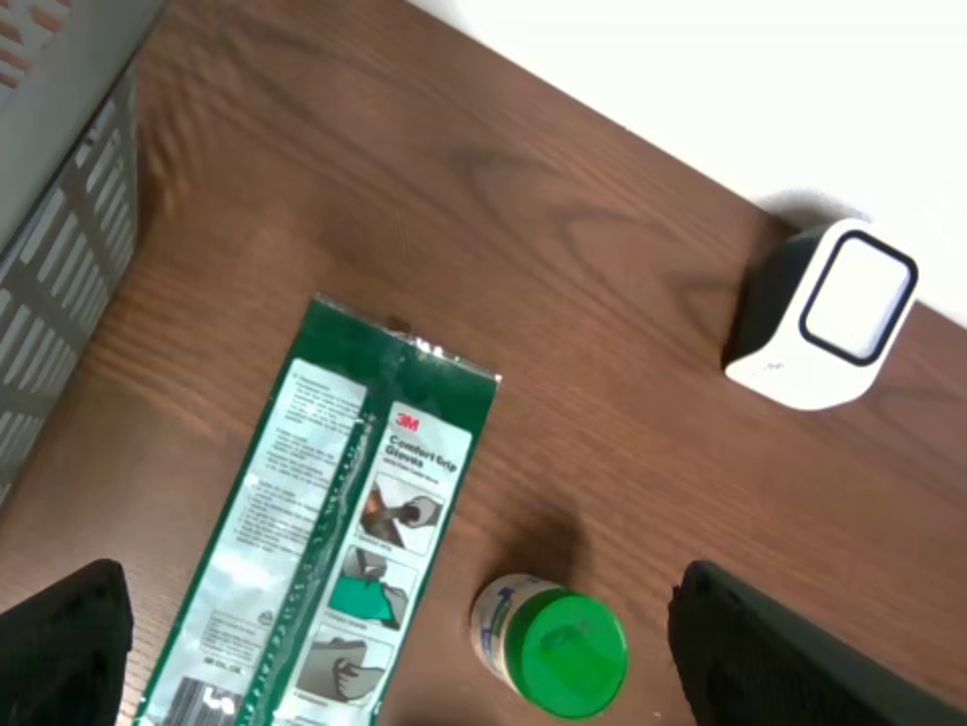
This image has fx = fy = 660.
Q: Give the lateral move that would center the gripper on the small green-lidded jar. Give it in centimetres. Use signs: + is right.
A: 8.2
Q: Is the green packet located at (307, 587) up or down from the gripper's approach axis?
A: down
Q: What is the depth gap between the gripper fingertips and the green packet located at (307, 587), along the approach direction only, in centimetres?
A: 22.4
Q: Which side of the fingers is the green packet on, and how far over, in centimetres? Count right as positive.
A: -5.6
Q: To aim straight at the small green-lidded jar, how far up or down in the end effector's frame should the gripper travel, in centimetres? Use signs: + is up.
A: -22.0
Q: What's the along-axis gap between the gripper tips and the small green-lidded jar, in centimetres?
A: 18.5
